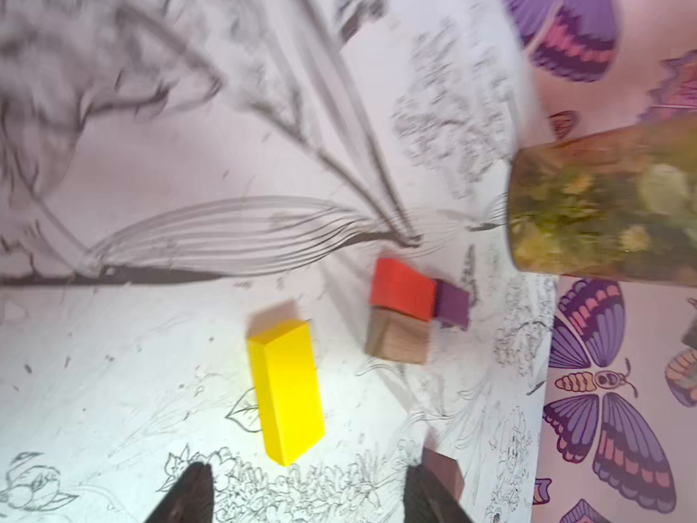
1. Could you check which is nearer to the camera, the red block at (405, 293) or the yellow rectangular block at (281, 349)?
the yellow rectangular block
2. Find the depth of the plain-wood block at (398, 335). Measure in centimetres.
25.2 cm
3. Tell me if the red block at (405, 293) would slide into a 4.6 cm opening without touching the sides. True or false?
true
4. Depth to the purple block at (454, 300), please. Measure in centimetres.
31.2 cm
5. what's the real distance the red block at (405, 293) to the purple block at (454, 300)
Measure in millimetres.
77 mm
